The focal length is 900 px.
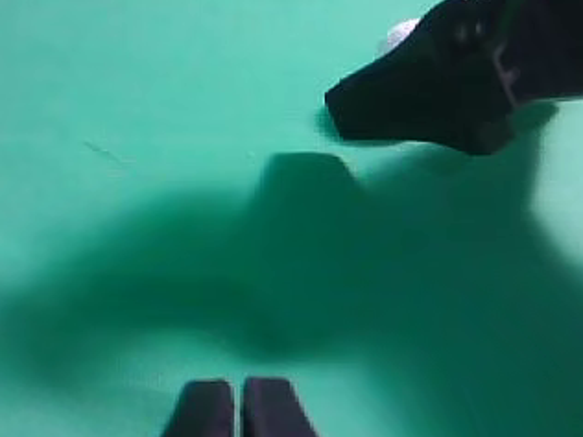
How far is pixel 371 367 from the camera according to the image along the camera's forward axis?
304 millimetres

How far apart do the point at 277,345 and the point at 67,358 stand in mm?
70

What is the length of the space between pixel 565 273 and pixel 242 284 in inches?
4.56

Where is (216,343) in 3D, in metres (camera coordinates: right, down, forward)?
(-0.025, 0.042, 0.305)

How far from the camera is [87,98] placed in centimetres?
38.8

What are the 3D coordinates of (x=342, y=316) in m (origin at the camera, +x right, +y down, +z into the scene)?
(0.017, 0.034, 0.317)

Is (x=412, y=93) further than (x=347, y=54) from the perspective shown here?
No

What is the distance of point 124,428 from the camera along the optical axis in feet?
0.917

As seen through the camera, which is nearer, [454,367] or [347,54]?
[454,367]

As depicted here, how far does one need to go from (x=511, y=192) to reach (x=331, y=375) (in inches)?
4.49

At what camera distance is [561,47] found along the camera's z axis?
30.0cm

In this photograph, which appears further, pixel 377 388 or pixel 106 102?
pixel 106 102

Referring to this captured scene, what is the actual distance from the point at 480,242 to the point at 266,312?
87 millimetres

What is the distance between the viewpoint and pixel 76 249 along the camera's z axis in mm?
329

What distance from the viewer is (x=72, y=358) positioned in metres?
0.296

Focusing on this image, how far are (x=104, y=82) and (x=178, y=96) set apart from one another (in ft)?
0.113

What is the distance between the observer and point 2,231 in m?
0.332

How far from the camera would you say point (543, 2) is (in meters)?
0.295

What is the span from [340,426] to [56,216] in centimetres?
13.4

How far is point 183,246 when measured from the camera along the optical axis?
333mm

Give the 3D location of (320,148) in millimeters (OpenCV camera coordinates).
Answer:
(12, -29, 375)
